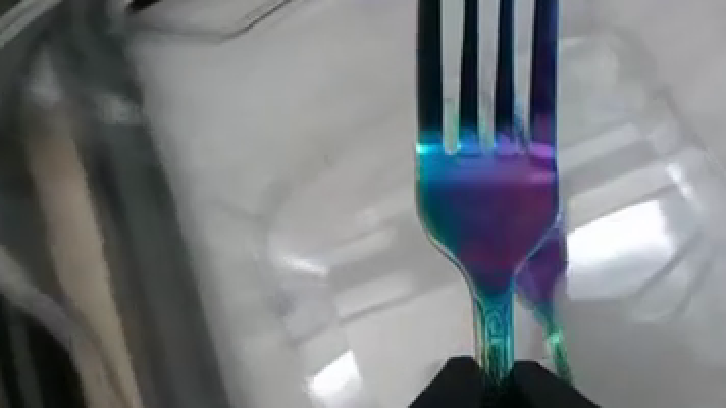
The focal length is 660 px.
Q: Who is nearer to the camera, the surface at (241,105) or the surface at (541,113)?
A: surface at (541,113)
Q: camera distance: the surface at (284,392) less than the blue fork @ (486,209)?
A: No.
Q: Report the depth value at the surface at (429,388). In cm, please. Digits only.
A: 9.1
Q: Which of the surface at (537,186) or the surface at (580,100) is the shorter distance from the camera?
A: surface at (537,186)
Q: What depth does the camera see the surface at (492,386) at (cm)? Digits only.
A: 9.4
